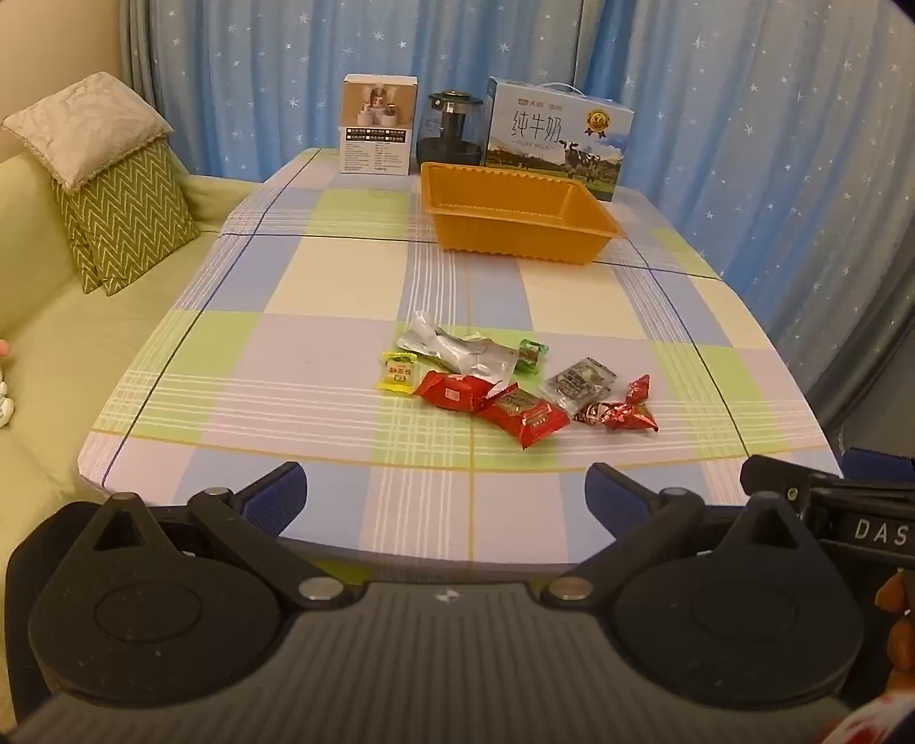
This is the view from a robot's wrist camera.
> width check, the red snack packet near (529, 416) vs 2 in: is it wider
nope
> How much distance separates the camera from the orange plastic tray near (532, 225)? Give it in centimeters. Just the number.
50.7
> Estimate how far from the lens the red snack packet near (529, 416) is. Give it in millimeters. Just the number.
325
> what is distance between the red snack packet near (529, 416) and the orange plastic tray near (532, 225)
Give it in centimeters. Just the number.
28.2
